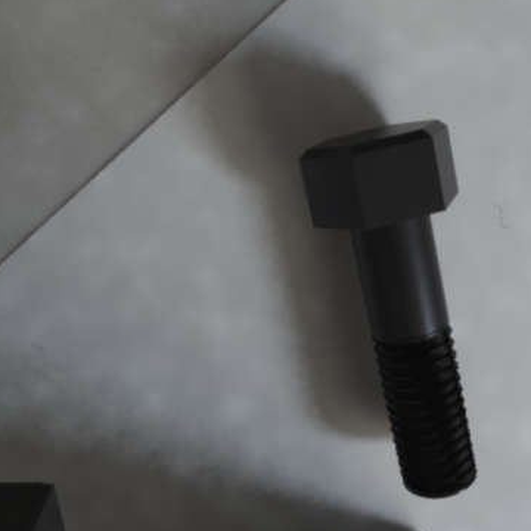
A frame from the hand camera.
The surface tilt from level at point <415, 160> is 0 deg.
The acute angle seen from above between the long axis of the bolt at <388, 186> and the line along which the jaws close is 78 deg.
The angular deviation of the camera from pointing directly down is 14 deg.
